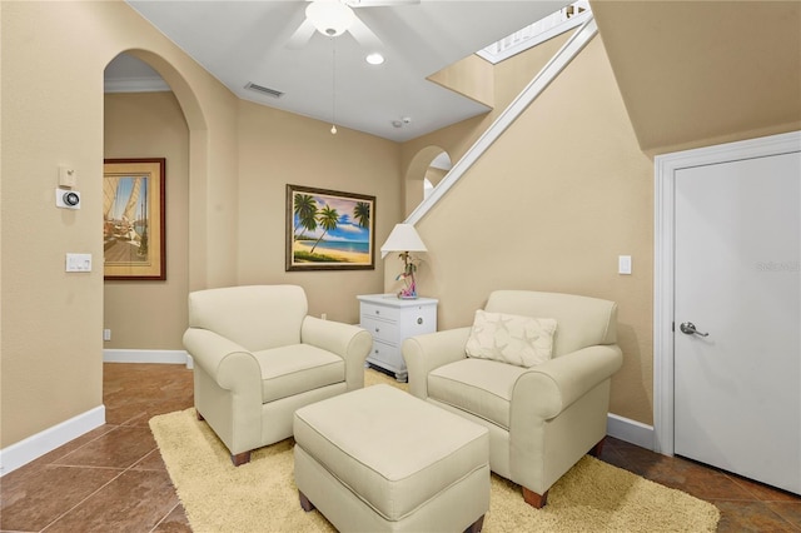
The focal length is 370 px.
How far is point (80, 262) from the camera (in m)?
2.345
